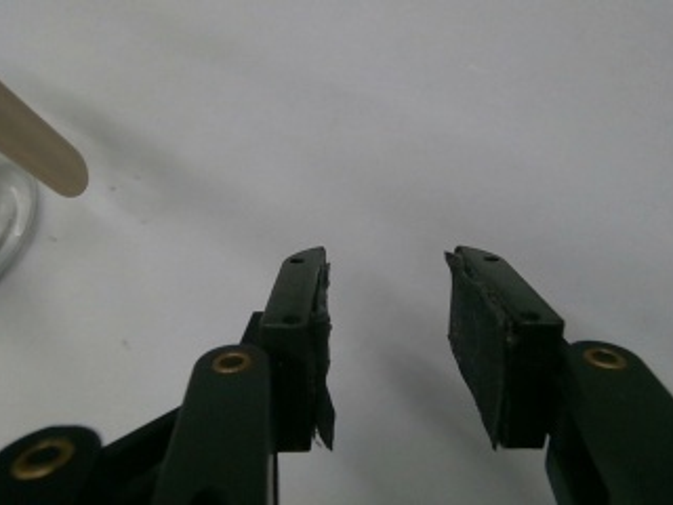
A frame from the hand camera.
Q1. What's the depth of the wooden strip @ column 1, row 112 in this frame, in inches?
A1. 4.8

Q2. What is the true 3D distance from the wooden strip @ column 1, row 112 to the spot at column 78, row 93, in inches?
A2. 3.5

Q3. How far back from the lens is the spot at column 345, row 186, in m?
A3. 0.163

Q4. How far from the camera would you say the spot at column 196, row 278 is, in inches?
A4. 6.1

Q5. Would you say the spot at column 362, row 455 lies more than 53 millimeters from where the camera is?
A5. Yes.

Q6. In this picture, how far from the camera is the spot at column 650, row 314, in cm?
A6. 13.0

